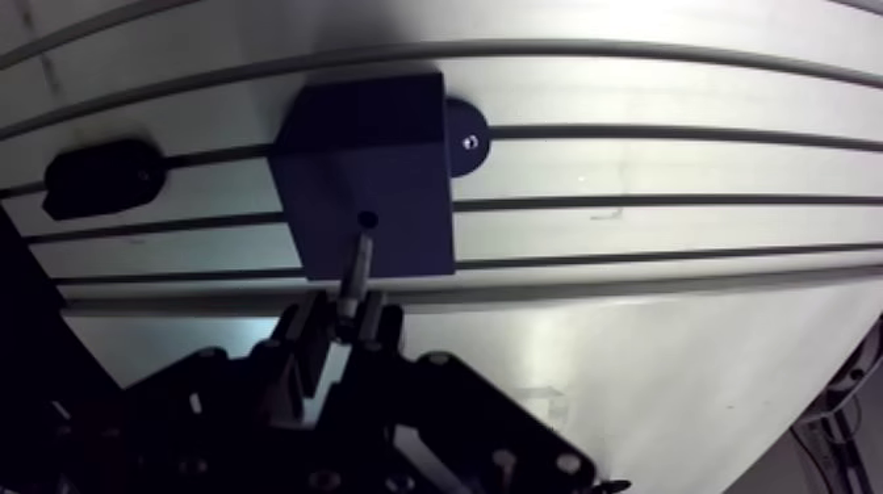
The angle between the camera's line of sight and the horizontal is 47°.
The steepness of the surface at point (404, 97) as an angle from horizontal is 89°.
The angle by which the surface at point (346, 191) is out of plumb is 88°.
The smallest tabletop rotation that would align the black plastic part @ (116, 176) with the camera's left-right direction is 1°.
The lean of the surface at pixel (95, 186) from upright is 66°.
